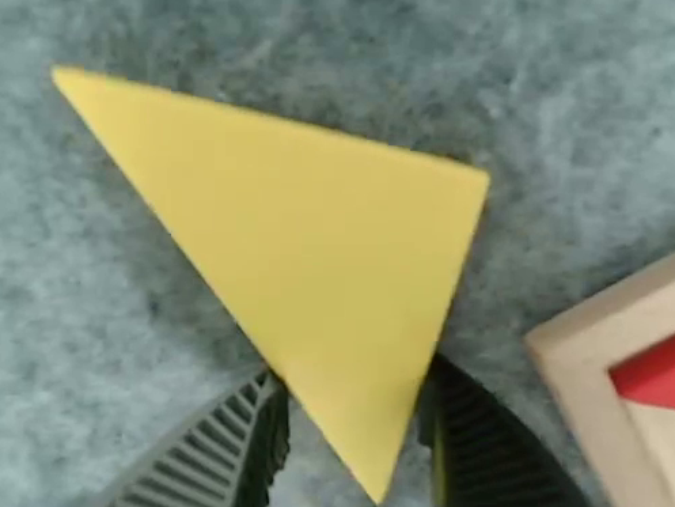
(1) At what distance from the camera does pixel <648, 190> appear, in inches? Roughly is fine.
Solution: 5 in
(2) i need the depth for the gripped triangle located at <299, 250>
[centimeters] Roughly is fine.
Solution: 11 cm
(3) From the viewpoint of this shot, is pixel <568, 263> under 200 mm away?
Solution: Yes
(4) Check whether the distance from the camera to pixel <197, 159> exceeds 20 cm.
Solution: No
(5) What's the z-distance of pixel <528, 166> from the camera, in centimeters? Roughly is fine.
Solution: 12 cm
